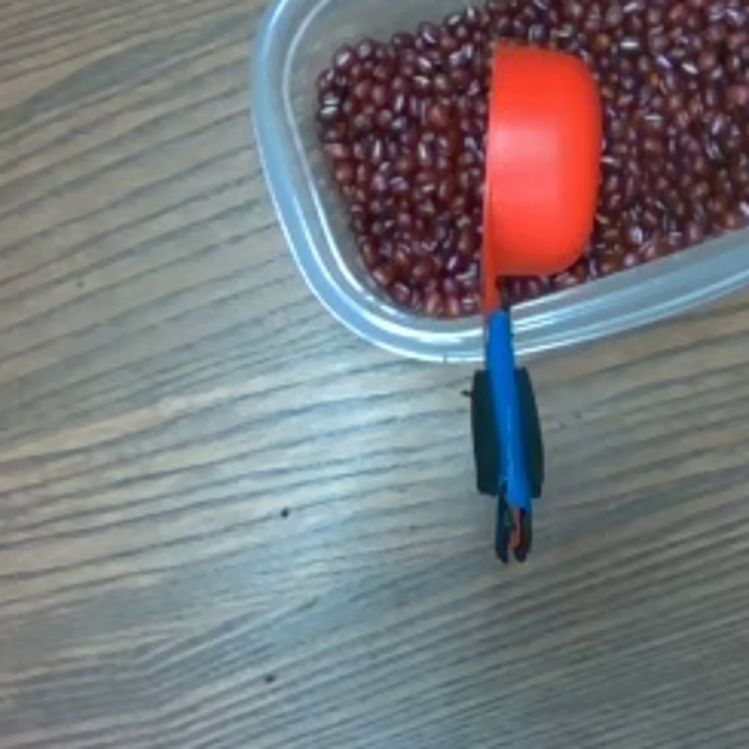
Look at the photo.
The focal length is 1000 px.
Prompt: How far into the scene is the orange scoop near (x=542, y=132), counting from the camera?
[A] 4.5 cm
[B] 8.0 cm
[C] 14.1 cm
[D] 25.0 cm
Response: D

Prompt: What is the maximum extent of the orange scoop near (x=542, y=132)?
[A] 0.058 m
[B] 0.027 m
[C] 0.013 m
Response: A

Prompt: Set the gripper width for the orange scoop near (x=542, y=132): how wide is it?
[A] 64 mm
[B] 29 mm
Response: B

